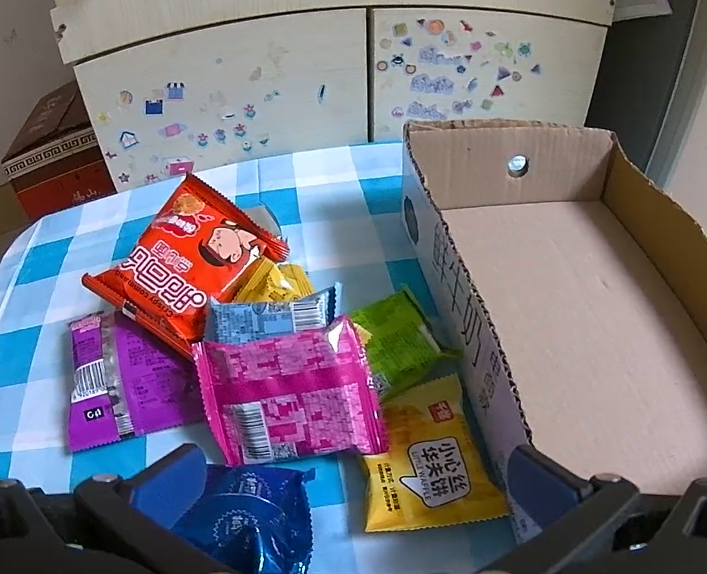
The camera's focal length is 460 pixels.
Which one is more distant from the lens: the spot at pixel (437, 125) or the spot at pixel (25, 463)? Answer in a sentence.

Of the spot at pixel (437, 125) and the spot at pixel (25, 463), the camera is farther from the spot at pixel (437, 125).

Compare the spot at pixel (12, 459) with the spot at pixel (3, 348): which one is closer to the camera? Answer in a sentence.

Of the spot at pixel (12, 459) and the spot at pixel (3, 348), the camera is closer to the spot at pixel (12, 459).

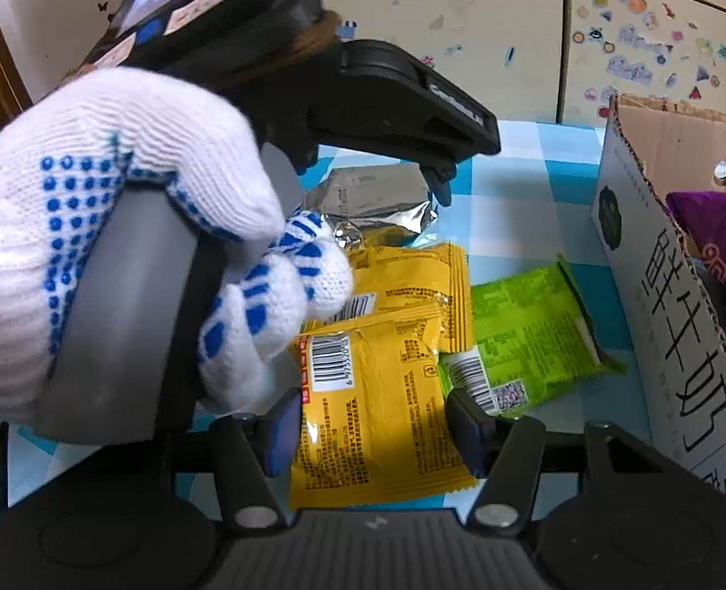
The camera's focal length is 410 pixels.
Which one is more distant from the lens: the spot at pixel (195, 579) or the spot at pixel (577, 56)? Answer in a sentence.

Of the spot at pixel (195, 579) and the spot at pixel (577, 56), the camera is farther from the spot at pixel (577, 56).

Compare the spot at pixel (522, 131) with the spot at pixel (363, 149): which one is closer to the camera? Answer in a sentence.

Of the spot at pixel (522, 131) and the spot at pixel (363, 149), the camera is closer to the spot at pixel (363, 149).

